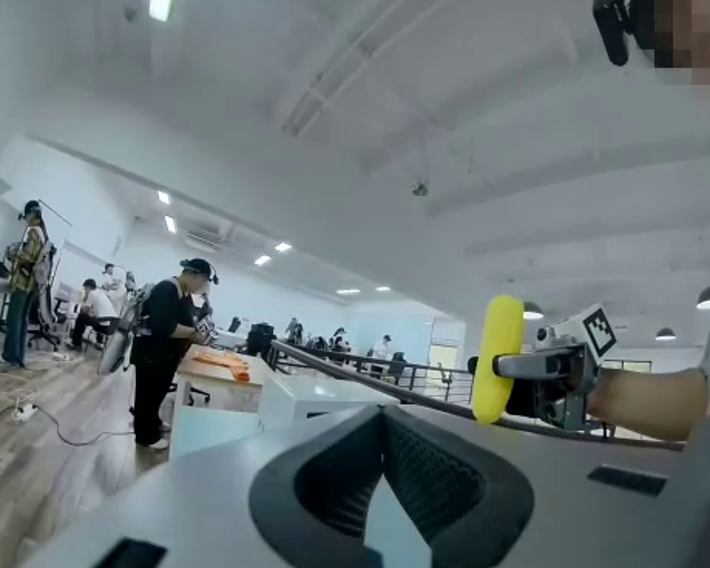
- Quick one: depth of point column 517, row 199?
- 9.5 ft.
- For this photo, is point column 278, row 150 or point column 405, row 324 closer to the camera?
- Point column 278, row 150.
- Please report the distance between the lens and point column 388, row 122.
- 8.0 ft.
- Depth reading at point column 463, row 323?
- 17.0 ft.
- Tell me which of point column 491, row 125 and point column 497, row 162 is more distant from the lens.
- Point column 497, row 162.
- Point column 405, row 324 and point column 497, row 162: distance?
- 13.2 ft.
